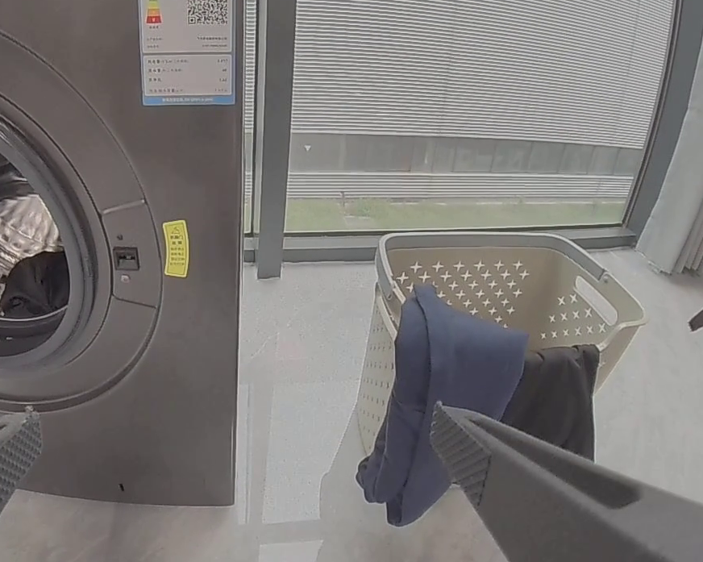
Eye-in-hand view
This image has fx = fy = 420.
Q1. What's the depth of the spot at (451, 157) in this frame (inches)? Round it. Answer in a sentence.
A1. Measured from the camera, the spot at (451, 157) is 49in away.

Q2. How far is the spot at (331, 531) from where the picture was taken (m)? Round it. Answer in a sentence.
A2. From the lens, the spot at (331, 531) is about 0.61m away.

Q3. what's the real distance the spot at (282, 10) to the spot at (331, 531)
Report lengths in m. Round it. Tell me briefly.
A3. Straight-line distance, the spot at (282, 10) to the spot at (331, 531): 0.96m.

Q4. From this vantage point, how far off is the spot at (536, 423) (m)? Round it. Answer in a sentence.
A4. The spot at (536, 423) has a depth from the camera of 0.55m.

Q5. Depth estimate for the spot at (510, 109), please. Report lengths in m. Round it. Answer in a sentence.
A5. Along the camera's viewing axis, the spot at (510, 109) is 1.22m out.

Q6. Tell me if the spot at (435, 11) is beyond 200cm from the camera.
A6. No

